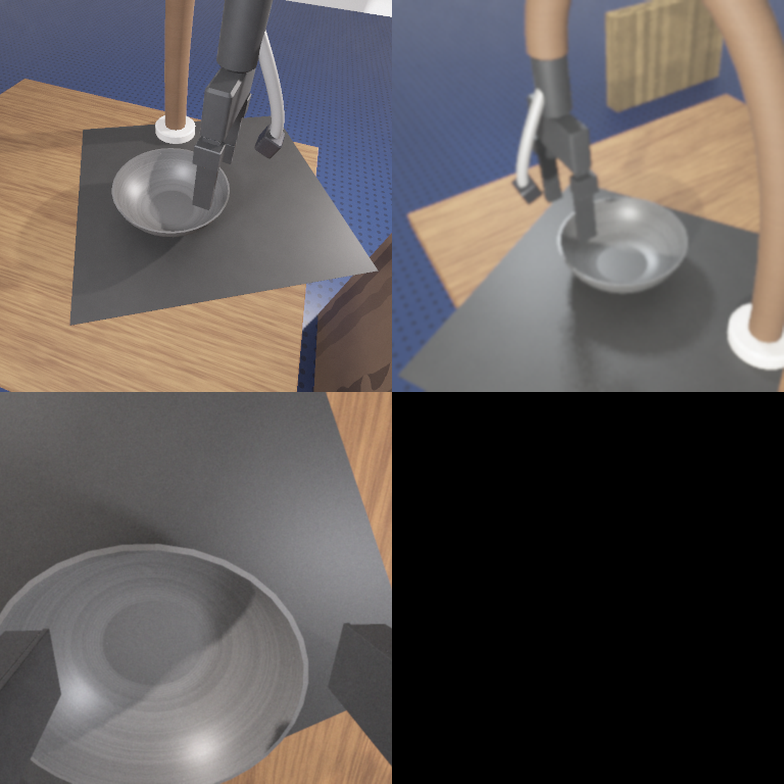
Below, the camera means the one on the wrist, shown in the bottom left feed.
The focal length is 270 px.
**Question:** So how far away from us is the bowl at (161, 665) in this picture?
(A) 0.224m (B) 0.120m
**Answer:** A

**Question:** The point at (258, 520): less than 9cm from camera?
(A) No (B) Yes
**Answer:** A

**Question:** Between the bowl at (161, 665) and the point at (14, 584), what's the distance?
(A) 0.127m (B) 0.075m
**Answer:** A

